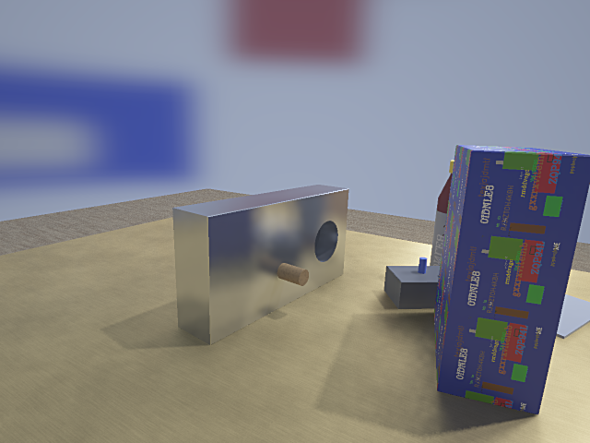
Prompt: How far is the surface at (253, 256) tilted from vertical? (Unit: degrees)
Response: around 0 deg

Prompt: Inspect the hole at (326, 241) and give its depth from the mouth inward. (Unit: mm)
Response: around 25 mm

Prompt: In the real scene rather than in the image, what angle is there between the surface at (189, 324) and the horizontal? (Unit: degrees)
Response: around 90 deg

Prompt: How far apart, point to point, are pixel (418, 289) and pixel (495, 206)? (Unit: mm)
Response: around 163 mm

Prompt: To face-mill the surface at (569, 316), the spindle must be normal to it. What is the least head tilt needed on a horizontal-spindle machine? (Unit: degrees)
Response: around 90 deg

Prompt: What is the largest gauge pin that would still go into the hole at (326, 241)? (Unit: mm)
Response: around 46 mm

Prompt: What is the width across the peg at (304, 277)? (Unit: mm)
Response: around 15 mm

